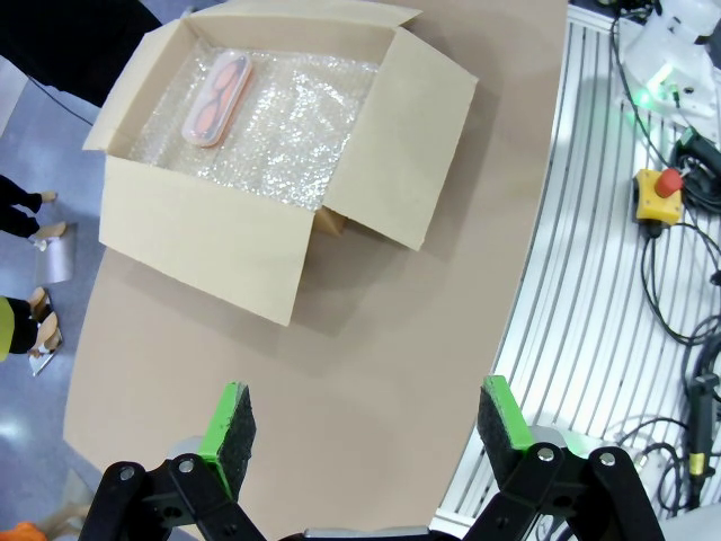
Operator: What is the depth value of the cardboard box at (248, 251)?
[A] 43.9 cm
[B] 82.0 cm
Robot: [A]
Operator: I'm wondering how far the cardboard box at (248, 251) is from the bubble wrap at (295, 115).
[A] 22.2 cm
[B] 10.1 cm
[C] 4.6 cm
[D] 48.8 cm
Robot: [A]
